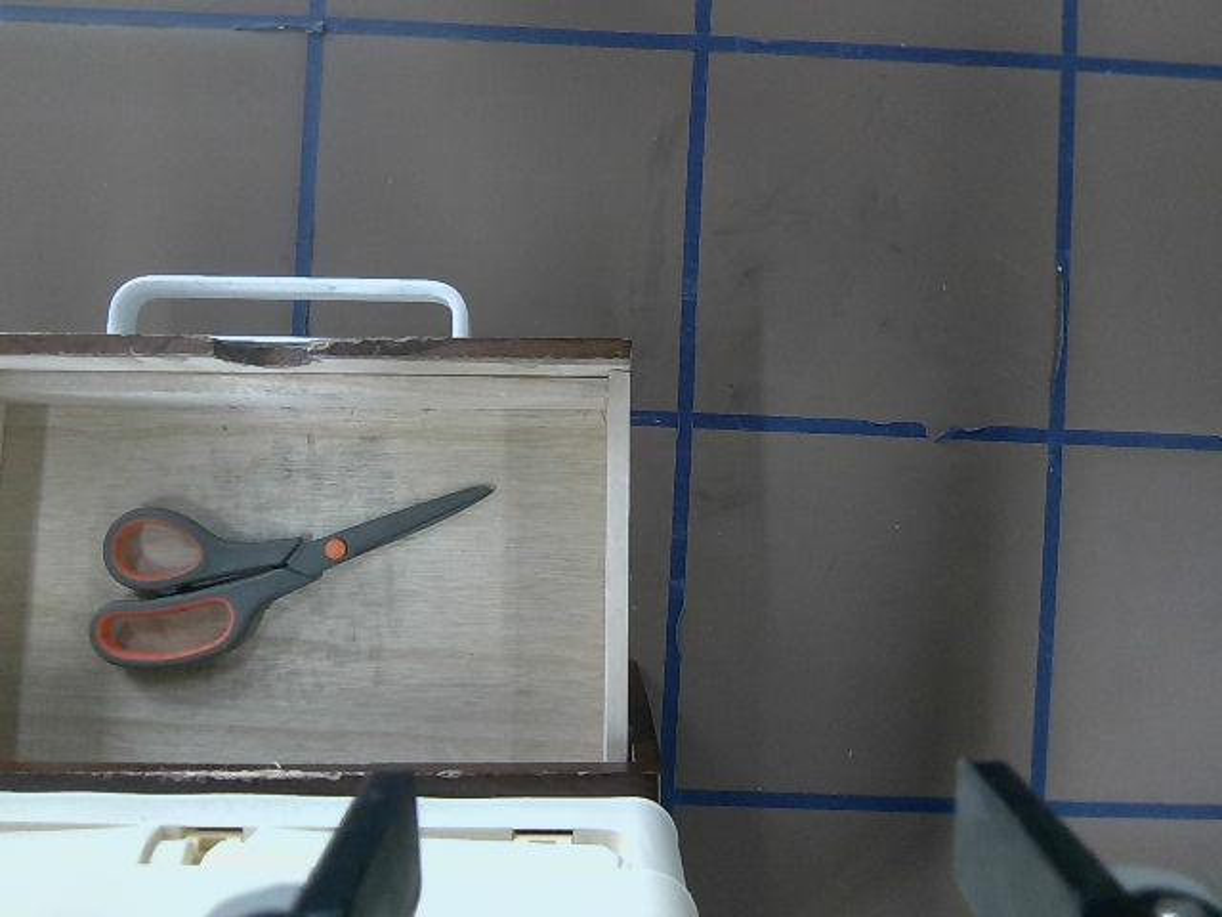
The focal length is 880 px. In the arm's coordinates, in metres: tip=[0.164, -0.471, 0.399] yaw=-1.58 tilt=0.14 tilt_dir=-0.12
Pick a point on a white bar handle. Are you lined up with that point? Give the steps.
White bar handle: pixel (138, 291)
Where the gripper would land: (628, 582)
Error right in the picture ≈ -0.231 m
Error up in the picture ≈ 0.155 m
Picture right, in the arm's axes = (cos(yaw), sin(yaw)) = (cos(-1.58), sin(-1.58)) = (-0.009, -1.000)
Picture up, in the arm's axes = (-sin(yaw), cos(yaw)) = (1.000, -0.009)
Move = error right × picture right + error up × picture up = -0.231 × (-0.009, -1.000) + 0.155 × (1.000, -0.009) = (0.157, 0.230) m
New position = tip + move = (0.164, -0.471) + (0.157, 0.230) = (0.321, -0.241) m
Length of the move = √(0.157² + 0.230²) = 0.278 m
Lined up (within 0.02 m)? 0.278 ≥ 0.02, so no
